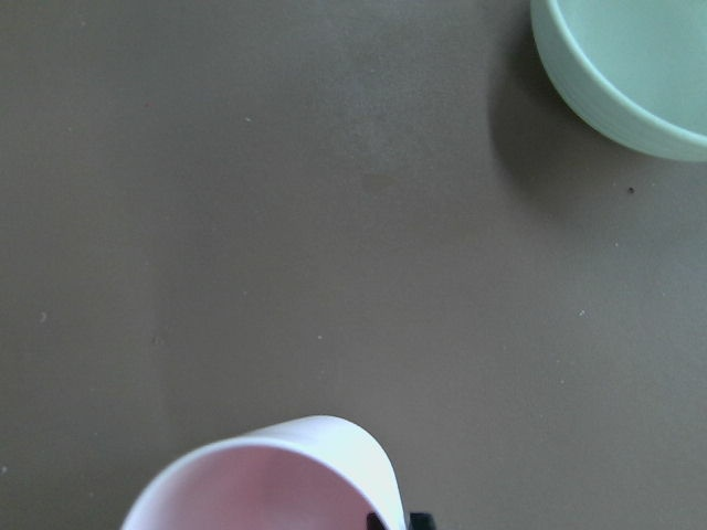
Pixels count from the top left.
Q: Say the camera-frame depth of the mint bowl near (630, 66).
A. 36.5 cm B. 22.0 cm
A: B
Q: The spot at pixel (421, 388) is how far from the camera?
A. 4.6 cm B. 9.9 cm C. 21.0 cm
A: C
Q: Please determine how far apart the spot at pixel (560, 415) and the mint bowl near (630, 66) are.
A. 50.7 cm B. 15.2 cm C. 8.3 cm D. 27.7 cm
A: B
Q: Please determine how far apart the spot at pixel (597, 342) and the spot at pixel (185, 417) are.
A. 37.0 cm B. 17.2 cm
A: B
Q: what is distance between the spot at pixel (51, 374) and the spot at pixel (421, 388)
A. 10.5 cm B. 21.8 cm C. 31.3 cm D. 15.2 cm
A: D
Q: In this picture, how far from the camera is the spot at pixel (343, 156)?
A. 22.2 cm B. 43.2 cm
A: A
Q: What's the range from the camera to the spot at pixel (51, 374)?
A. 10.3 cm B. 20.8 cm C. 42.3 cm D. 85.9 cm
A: B
